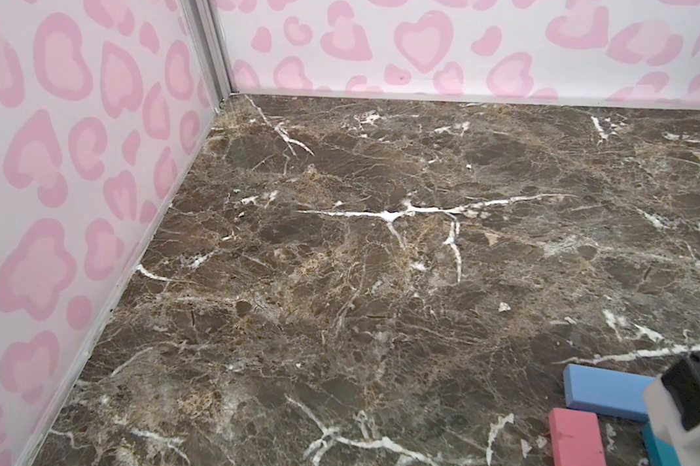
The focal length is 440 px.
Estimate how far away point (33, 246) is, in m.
0.399
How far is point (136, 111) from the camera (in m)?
0.513
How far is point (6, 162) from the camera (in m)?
0.366
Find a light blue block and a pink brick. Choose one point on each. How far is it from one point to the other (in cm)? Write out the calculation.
Light blue block: pixel (602, 390), depth ≈ 32.4 cm
Pink brick: pixel (576, 425), depth ≈ 31.2 cm
Difference in the image plane ≈ 3.3 cm
Depth difference = 32.4 − 31.2 = 1.2 cm
Distance = √(difference in the image plane² + depth difference²) = √(3.3² + 1.2²) = 3.5 cm
